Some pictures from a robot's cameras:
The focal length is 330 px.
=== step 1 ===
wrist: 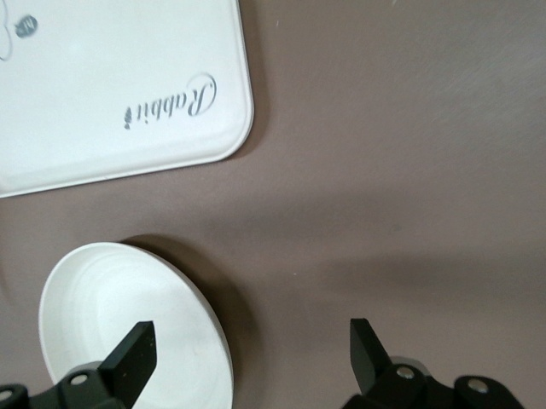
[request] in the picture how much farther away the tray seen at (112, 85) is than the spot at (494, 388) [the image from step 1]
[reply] 0.159 meters
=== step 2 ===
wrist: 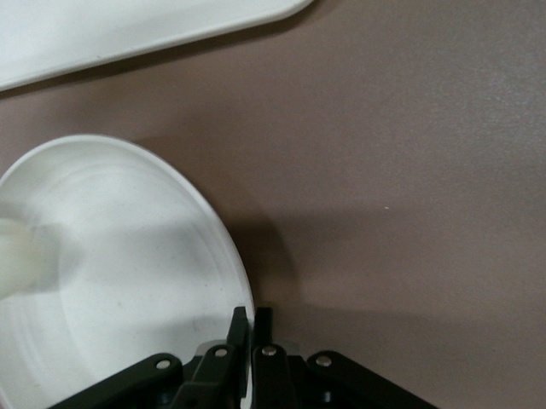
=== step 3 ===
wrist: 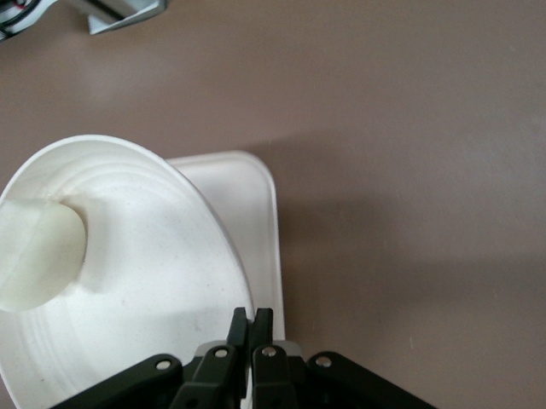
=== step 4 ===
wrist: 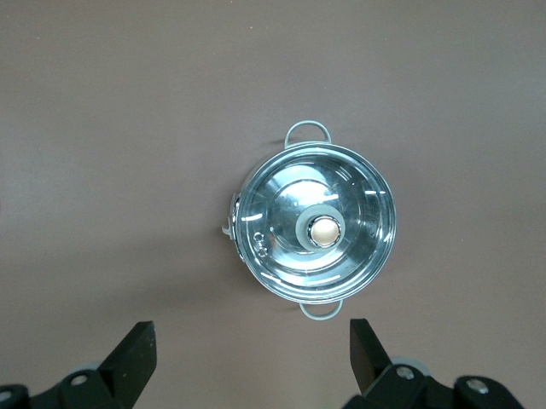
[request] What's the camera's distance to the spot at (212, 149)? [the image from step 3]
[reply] 0.272 meters
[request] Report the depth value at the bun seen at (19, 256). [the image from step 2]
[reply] 0.188 meters
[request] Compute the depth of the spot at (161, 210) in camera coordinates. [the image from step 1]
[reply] 0.263 meters
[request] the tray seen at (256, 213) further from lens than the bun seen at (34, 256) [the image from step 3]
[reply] yes
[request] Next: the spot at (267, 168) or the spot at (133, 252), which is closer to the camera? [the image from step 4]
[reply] the spot at (267, 168)
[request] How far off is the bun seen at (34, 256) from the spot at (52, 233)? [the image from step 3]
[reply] 0.015 meters
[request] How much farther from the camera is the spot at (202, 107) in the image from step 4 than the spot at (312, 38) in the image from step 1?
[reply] 0.389 meters
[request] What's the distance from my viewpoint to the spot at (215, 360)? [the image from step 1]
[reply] 0.259 meters
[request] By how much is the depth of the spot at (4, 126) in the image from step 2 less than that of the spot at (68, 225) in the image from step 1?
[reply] 0.083 meters
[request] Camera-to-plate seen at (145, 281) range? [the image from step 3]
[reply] 0.190 meters
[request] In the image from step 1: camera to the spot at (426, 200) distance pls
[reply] 0.193 meters
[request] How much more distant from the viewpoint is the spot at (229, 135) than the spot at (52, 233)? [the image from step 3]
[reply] 0.075 meters
